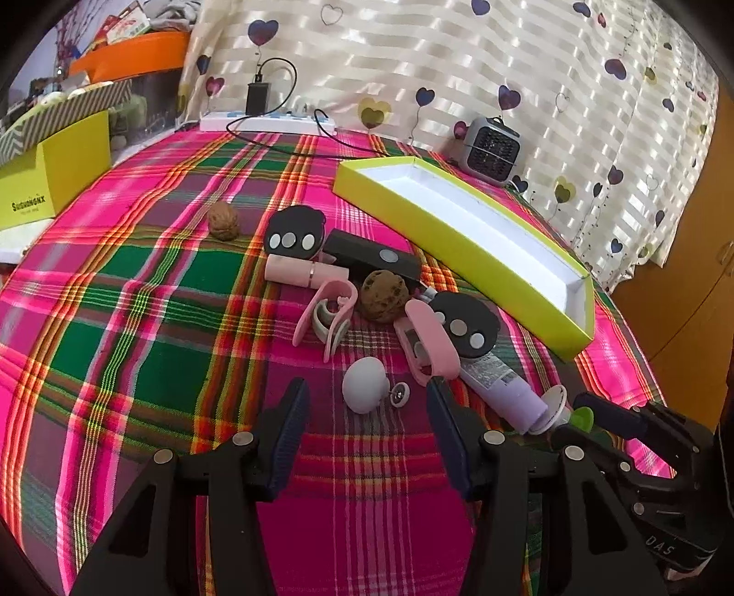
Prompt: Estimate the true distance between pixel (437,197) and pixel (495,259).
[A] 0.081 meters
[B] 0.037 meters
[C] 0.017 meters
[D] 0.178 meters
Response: [D]

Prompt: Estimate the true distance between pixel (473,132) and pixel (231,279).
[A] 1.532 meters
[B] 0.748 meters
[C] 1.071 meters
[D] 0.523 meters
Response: [D]

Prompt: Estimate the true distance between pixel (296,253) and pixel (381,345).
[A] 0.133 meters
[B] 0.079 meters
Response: [B]

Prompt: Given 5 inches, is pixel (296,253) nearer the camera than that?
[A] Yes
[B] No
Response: [B]

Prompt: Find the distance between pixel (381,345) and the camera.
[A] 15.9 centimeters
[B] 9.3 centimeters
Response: [A]

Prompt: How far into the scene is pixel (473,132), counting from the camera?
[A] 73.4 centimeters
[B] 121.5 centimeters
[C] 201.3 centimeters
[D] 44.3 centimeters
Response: [D]

